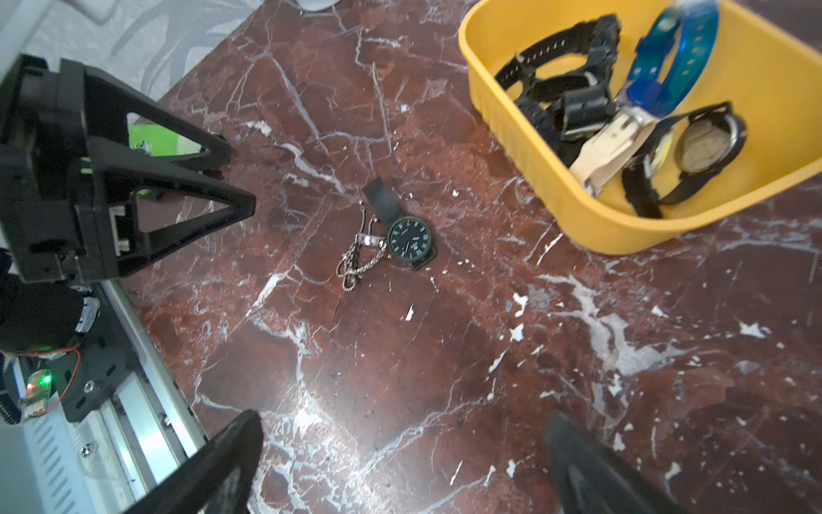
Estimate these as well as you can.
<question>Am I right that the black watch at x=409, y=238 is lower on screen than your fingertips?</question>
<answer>no</answer>
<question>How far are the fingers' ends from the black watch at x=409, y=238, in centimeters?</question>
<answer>17.3 cm</answer>
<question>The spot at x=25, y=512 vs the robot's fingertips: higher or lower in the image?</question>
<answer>lower</answer>
